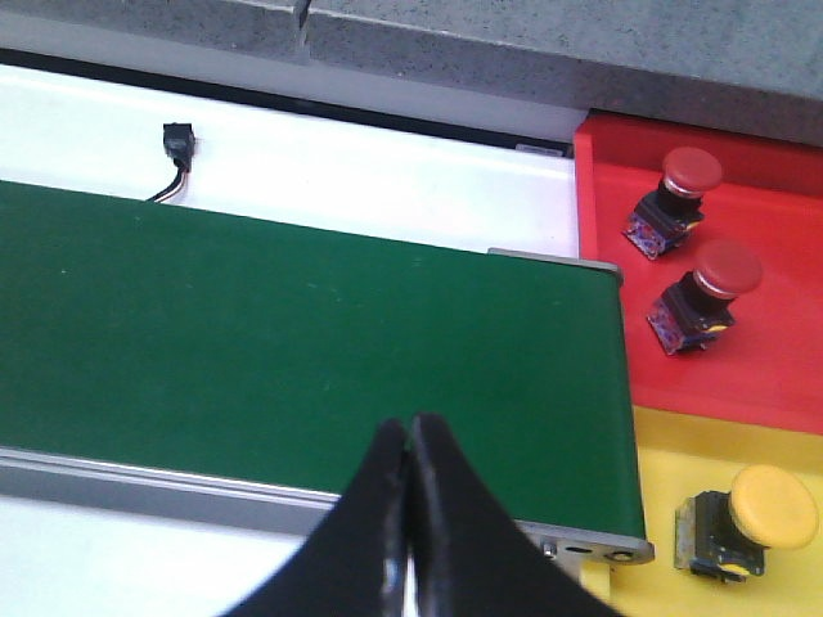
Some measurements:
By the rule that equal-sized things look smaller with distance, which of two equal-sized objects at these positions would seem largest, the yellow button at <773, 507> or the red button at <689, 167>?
The yellow button
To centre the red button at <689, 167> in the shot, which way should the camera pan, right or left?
Right
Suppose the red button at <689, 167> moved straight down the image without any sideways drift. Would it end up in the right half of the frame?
Yes
